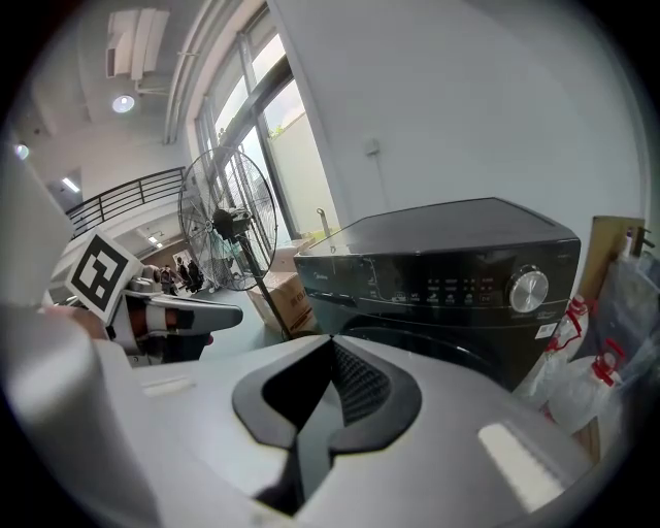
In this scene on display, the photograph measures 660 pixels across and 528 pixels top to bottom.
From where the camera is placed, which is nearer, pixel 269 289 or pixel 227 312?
pixel 227 312

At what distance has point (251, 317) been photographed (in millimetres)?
1814

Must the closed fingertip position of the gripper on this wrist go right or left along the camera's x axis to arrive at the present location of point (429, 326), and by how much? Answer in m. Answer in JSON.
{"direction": "right", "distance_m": 0.186}

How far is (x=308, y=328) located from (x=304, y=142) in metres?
1.814

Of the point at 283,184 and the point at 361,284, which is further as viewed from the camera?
the point at 283,184

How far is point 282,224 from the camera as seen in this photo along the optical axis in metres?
2.102

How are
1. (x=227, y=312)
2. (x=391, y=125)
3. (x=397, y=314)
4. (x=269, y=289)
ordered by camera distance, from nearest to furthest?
(x=227, y=312) → (x=397, y=314) → (x=391, y=125) → (x=269, y=289)

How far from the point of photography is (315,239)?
5.310 feet

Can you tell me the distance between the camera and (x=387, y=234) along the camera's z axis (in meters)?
0.346

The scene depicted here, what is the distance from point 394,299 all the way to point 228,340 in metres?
1.968

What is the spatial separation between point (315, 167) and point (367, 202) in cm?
79.0

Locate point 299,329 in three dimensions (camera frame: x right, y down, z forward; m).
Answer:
(-0.302, 0.646, 1.353)

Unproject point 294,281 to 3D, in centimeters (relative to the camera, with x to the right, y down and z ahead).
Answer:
(-33.7, 18.9, 135.6)

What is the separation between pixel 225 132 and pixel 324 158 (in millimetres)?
2398

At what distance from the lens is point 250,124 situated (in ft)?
5.334

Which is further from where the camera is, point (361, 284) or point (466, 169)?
point (466, 169)

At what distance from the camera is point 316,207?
1623mm

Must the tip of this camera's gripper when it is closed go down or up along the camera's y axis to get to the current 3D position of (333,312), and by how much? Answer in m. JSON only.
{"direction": "down", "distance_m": 0.092}

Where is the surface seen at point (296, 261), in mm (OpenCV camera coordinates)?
(-99, 4, 425)

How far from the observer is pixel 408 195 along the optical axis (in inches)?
32.36

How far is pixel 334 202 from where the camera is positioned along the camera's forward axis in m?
1.120

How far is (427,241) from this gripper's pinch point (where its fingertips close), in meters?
0.226

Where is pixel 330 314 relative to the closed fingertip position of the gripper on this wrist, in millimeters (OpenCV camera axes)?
(2, 100, 318)

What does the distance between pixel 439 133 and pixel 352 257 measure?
885 millimetres

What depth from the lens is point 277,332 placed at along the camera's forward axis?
142.3 cm

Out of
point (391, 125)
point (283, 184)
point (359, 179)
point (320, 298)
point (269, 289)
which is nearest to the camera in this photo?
point (320, 298)

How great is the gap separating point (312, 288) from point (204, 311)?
30.4 centimetres
